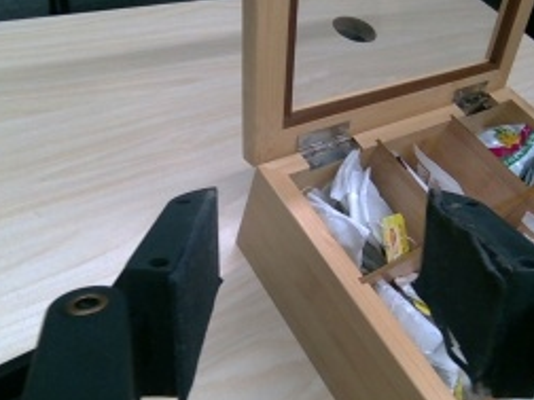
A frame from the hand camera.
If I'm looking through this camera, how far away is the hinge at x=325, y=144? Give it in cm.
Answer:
Its depth is about 26.3 cm.
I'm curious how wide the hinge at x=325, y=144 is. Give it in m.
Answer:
It measures about 0.019 m.
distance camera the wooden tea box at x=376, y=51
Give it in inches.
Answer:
Somewhere near 10.5 in.
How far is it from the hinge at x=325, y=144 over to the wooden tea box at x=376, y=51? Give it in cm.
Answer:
6.3 cm or so.
